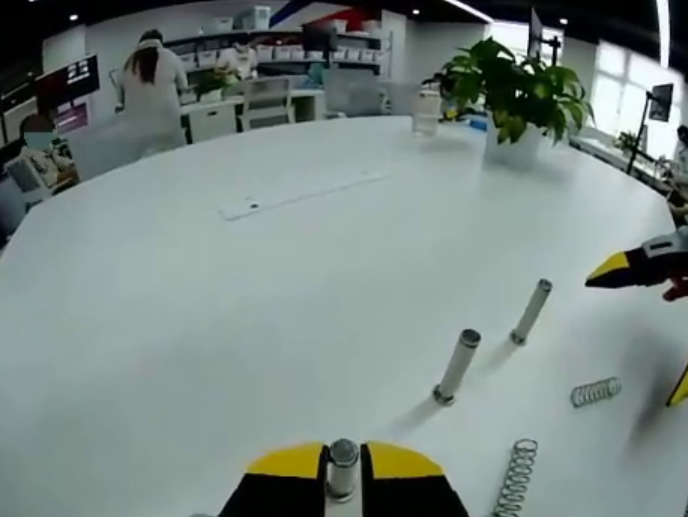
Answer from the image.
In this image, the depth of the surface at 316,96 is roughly 266 centimetres.
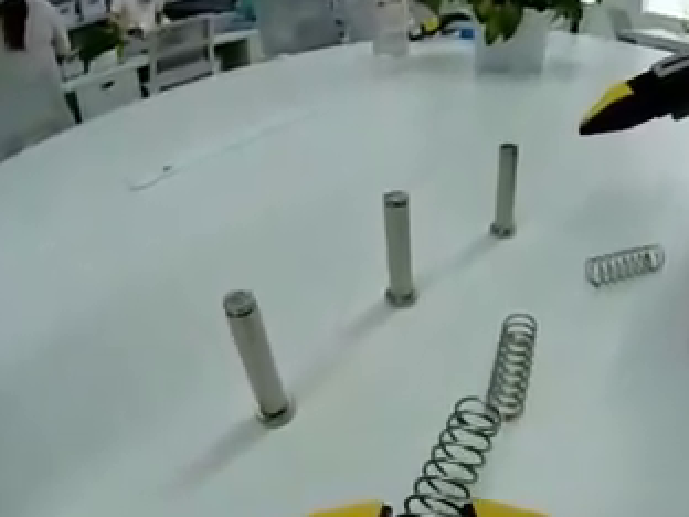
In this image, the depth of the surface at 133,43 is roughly 291 centimetres.
